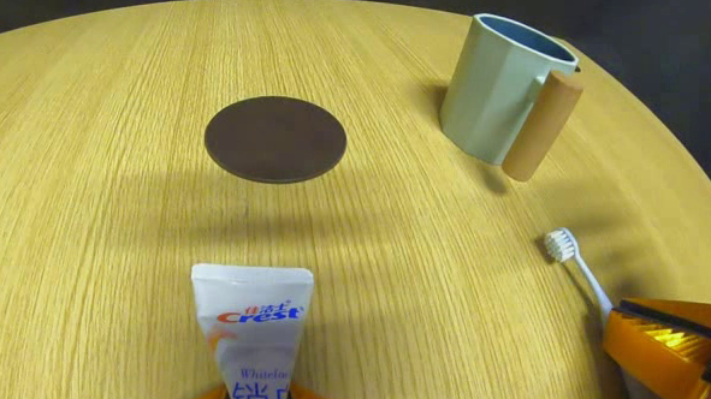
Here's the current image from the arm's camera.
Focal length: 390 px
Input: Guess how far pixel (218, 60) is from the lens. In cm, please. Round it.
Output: 31
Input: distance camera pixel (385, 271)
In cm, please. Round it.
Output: 19
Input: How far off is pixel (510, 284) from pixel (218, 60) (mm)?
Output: 300
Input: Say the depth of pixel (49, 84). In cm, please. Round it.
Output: 25
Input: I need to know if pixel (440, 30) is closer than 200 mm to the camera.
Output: No
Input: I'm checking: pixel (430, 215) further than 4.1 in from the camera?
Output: Yes
